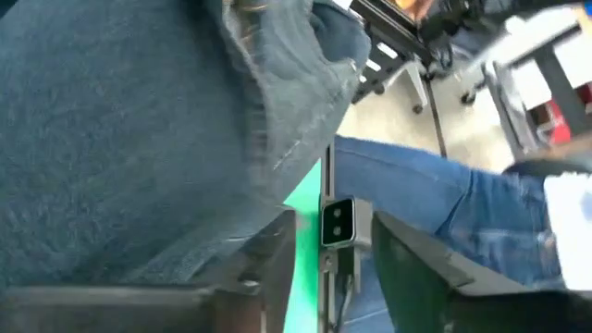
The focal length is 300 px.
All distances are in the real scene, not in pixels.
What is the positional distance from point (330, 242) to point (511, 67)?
2.27 m

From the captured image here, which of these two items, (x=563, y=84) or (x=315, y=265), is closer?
(x=315, y=265)

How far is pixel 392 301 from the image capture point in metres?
0.09

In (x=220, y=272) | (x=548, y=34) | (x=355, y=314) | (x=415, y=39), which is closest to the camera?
(x=220, y=272)

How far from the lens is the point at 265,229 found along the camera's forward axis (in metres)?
0.08

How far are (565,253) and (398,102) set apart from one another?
5.352 ft

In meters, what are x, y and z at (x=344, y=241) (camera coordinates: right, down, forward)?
(0.042, 0.066, 0.275)

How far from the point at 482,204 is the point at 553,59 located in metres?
1.87

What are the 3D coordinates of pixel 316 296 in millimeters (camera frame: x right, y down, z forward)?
(17, 118, 278)

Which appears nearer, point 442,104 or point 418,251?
point 418,251

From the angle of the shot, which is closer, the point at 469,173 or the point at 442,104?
the point at 469,173

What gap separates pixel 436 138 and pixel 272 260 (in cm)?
227.4

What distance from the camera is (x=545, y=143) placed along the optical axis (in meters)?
1.93

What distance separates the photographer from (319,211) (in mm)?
317

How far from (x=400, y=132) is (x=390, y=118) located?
0.11 metres

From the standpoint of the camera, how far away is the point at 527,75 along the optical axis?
1.95 metres

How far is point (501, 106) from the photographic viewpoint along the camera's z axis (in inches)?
76.04

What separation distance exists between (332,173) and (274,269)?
0.937 ft

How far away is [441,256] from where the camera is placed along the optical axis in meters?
0.07

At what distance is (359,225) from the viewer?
274 mm

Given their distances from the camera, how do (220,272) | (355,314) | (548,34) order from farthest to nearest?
(548,34) > (355,314) > (220,272)

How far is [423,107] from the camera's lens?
7.088 ft

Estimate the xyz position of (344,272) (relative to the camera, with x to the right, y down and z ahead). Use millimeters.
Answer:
(43, 97, 281)
